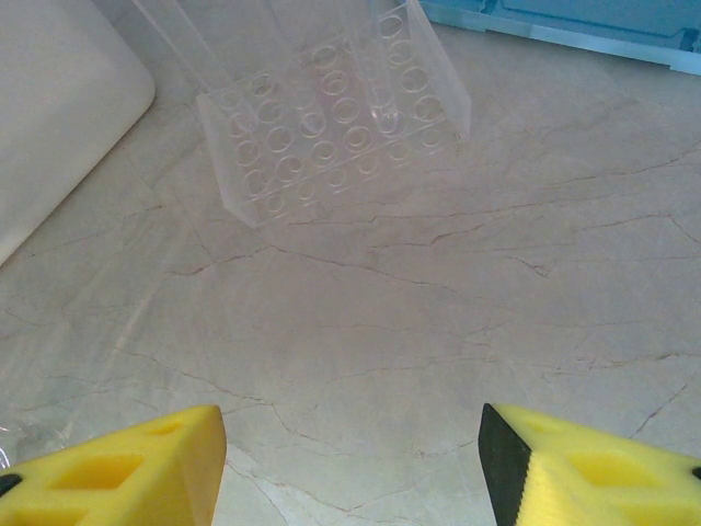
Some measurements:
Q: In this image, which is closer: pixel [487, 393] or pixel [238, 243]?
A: Pixel [487, 393]
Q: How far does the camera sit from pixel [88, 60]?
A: 23.5 centimeters
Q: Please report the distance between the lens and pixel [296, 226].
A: 24.6 centimeters
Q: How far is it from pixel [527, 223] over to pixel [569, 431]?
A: 16.1 centimeters
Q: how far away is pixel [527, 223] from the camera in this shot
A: 21.9 centimeters
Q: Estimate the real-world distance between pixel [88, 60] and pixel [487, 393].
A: 27.4 centimeters
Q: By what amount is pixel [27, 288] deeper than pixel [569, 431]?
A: 20.2 centimeters
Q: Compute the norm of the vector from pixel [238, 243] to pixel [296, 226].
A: 3.6 centimeters
